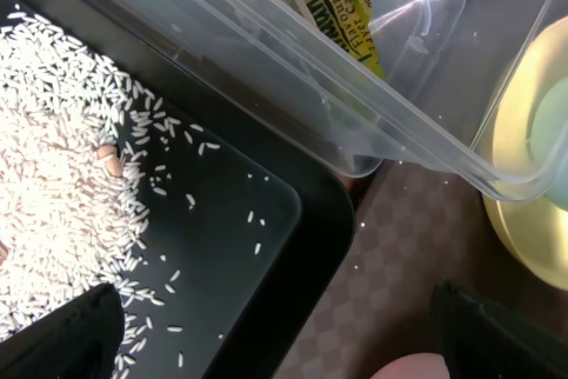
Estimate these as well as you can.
how far to the black tray located at (301,198) from the fingertips
Give it in cm. -> Around 11.4 centimetres.
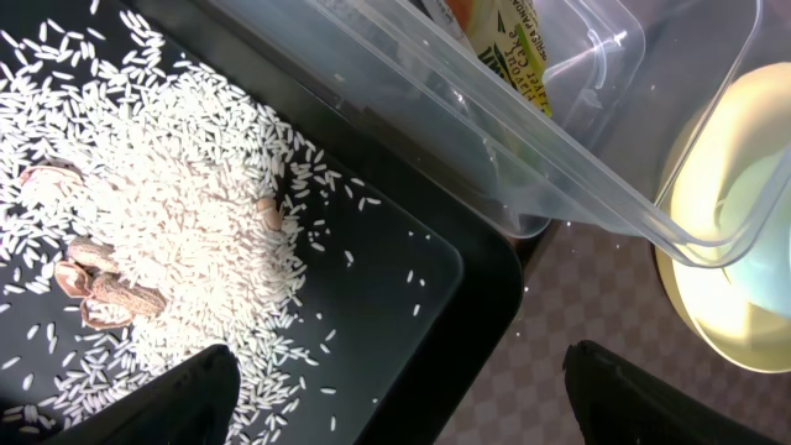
how far to the black tray located at (408,359) from the fingertips
Give it in cm. -> Around 11.5 centimetres.
